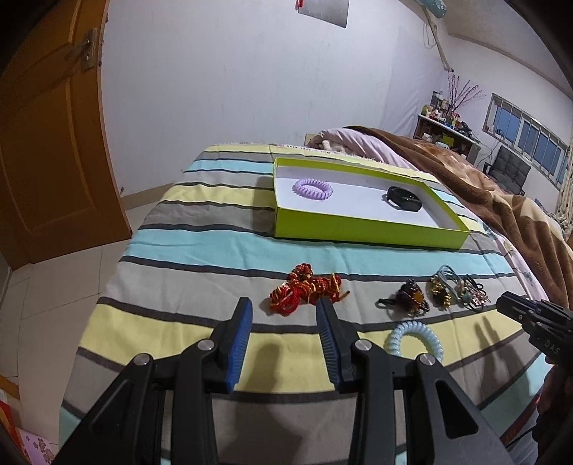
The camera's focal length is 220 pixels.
> From the camera, how far is the red-gold ornament at (306, 293)? Reply in plain English.
The estimated depth of the red-gold ornament at (306, 293) from the camera is 17.0 centimetres.
> Find the distance between the striped bedspread at (200, 250) and the camera. Reply in plain English.
The striped bedspread at (200, 250) is at a depth of 20.0 centimetres.
> Next, the distance between point (155, 369) and the striped bedspread at (200, 250). Reply in plain English.
Taking depth into account, point (155, 369) and the striped bedspread at (200, 250) are 14.6 centimetres apart.
> Report the point-to-point distance between point (149, 142) and the red-gold ornament at (306, 293). Reply in plain English.
The segment joining point (149, 142) and the red-gold ornament at (306, 293) has a length of 123.4 centimetres.
